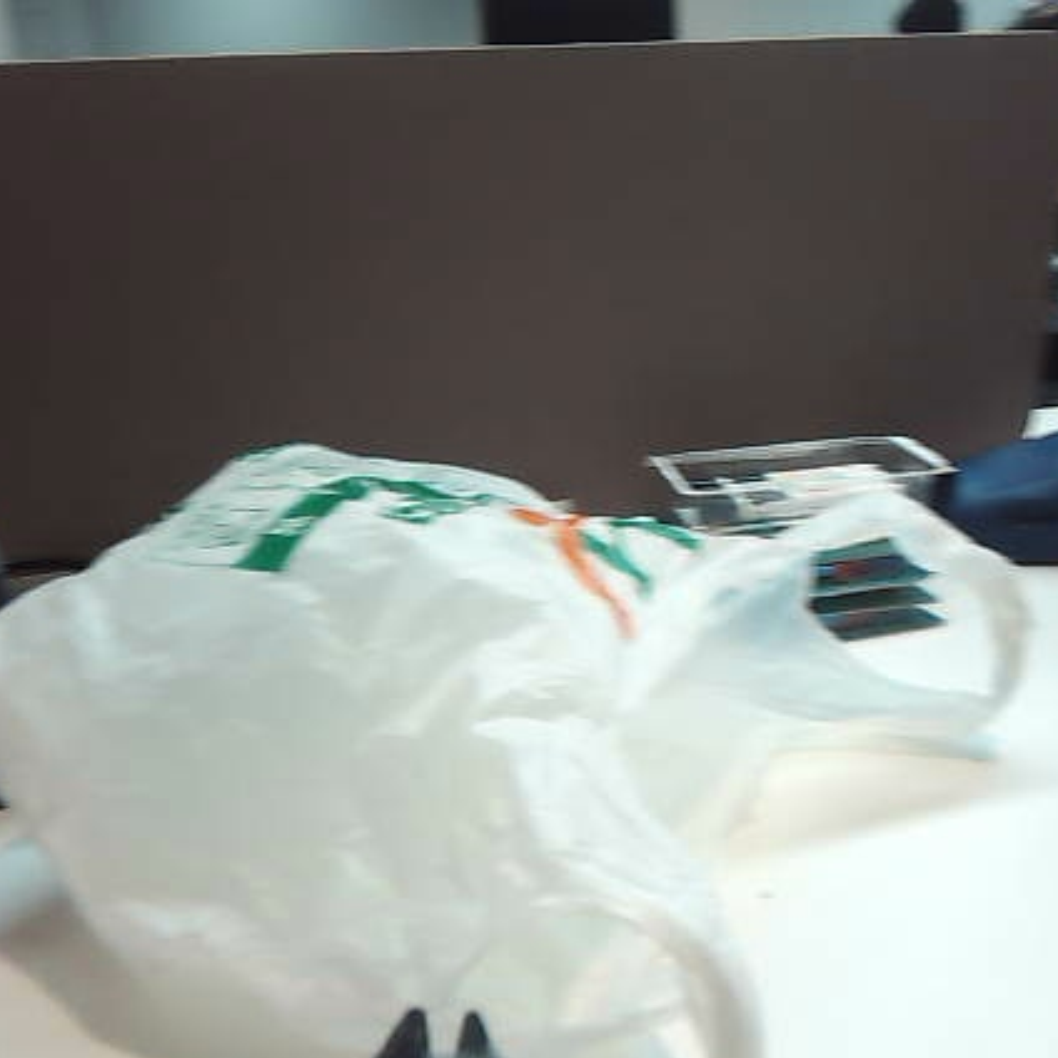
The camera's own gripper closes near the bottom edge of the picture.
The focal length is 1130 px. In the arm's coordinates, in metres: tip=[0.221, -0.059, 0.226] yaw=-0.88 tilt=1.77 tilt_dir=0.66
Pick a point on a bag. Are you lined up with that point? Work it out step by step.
Bag: pixel (365, 742)
Going straight down, the gripper lands: below the image
Offset right in the image: about -0.060 m
Offset up in the image: about 0.254 m
Image right, in the arm's axes = (cos(yaw), sin(yaw)) = (cos(-0.88), sin(-0.88)) = (0.637, -0.771)
Image up, in the arm's axes = (-sin(yaw), cos(yaw)) = (0.771, 0.637)
Move = offset right * image right + offset up * image up = -0.060 * (0.637, -0.771) + 0.254 * (0.771, 0.637) = (0.158, 0.208) m
Target = tip + move = (0.221, -0.059) + (0.158, 0.208) = (0.379, 0.149) m
Length of the move = sqrt(0.158^2 + 0.208^2) = 0.261 m
Lined up (within 0.02 m)? 0.261 >= 0.02, so no
